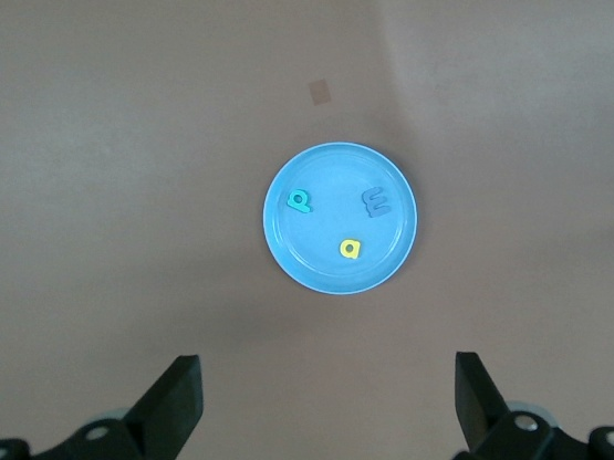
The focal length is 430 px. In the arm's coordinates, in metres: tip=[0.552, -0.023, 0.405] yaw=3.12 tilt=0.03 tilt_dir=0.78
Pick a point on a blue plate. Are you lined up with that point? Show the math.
Blue plate: pixel (333, 178)
Where the gripper would land: (356, 212)
Gap right in the picture: about -0.030 m
Gap up in the picture: about 0.045 m
Picture right, in the arm's axes = (cos(yaw), sin(yaw)) = (cos(3.12), sin(3.12)) = (-1.000, 0.022)
Picture up, in the arm's axes = (-sin(yaw), cos(yaw)) = (-0.022, -1.000)
Move = gap right * picture right + gap up * picture up = -0.030 * (-1.000, 0.022) + 0.045 * (-0.022, -1.000) = (0.029, -0.046) m
Goal = tip + move = (0.552, -0.023) + (0.029, -0.046) = (0.581, -0.069) m
Distance to move = sqrt(0.029^2 + (-0.046)^2) = 0.054 m
Lined up (within 0.02 m)? 0.054 >= 0.02, so no
